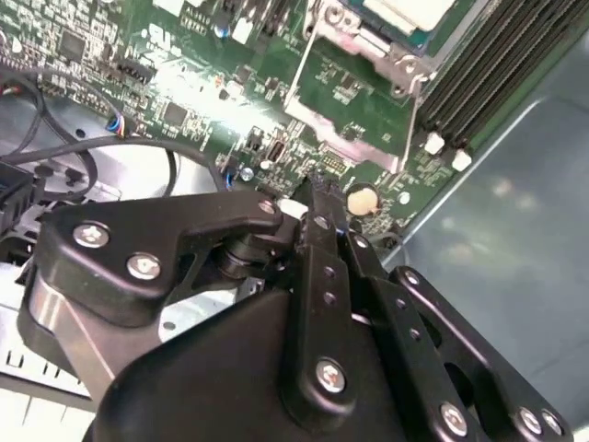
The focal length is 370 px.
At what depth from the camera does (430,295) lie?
0.369 feet

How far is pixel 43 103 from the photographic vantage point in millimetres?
199

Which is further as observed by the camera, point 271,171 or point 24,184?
point 271,171

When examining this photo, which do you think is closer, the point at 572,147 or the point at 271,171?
the point at 572,147

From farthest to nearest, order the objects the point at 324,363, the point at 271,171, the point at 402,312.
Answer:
1. the point at 271,171
2. the point at 402,312
3. the point at 324,363

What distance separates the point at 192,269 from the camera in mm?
96

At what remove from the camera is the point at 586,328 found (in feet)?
0.869

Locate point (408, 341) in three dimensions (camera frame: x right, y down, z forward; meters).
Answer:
(0.026, 0.027, 0.081)

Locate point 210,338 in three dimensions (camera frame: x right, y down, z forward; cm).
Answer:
(-1.5, 2.1, 6.6)

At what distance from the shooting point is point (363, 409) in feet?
0.220

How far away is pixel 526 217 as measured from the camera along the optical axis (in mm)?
170

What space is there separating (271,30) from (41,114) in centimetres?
13.4

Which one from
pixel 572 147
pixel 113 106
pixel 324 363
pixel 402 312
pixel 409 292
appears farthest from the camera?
pixel 113 106

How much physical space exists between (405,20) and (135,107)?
0.148 m

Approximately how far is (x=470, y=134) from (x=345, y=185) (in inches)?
3.04

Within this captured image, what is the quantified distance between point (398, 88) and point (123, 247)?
0.572 ft

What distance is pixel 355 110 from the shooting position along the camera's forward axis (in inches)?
8.01

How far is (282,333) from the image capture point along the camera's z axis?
7.5 centimetres

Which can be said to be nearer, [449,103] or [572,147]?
[572,147]

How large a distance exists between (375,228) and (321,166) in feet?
0.198

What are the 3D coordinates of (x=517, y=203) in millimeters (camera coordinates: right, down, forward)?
(110, -8, 177)

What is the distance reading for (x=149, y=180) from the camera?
0.242 metres

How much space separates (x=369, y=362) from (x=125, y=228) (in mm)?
59
